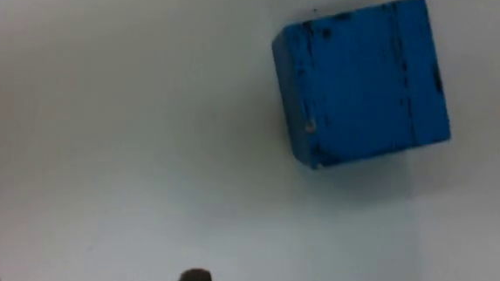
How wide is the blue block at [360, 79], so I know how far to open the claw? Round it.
About 0.06 meters
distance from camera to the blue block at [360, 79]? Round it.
About 0.19 meters
